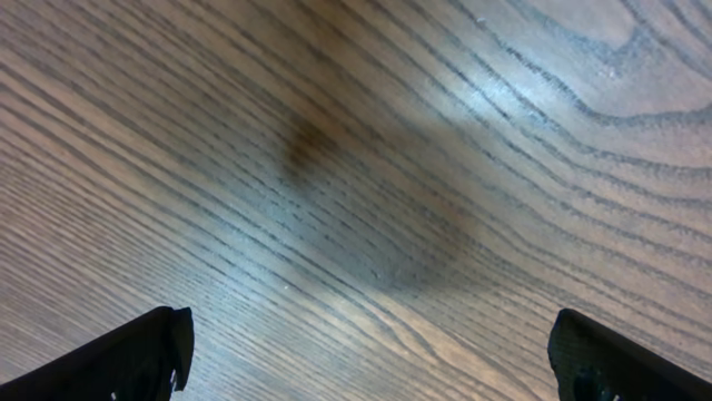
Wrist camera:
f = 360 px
**Question:** What's the depth of point (x=239, y=64) in this frame?
(1) 23.4 cm
(2) 11.8 cm
(3) 92.5 cm
(4) 46.6 cm
**Answer:** (2)

**Question:** How far is point (x=105, y=209) from me, looking through this camera?
(1) 45.1 cm
(2) 14.2 cm
(3) 25.3 cm
**Answer:** (2)

**Question:** Range to point (x=634, y=32)?
(1) 10.7 cm
(2) 6.9 cm
(3) 16.6 cm
**Answer:** (1)

**Question:** From the camera's point of view, is point (x=176, y=85) or point (x=535, y=305) farther away?
(1) point (x=176, y=85)
(2) point (x=535, y=305)
**Answer:** (2)

**Question:** Judging from the image, how far is point (x=201, y=104) from point (x=344, y=167)?
(1) 3.6 cm
(2) 5.4 cm
**Answer:** (2)

**Question:** Distance of point (x=634, y=32) relative to point (x=176, y=85)?
(1) 7.3 cm
(2) 14.5 cm
**Answer:** (2)

